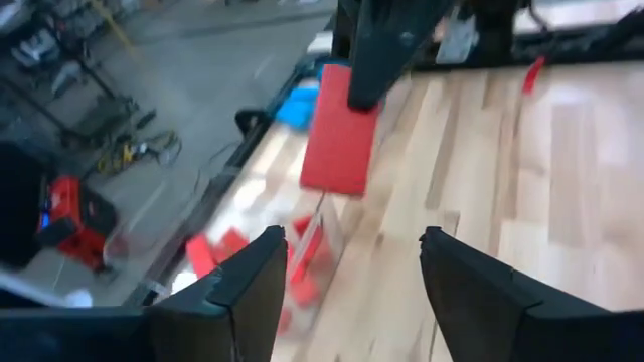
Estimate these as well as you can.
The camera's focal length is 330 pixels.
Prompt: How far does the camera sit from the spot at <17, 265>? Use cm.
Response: Approximately 202 cm.

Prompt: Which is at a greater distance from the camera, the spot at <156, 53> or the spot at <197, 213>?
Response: The spot at <156, 53>.

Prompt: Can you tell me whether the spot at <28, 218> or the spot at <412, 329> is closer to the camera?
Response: The closer one is the spot at <412, 329>.

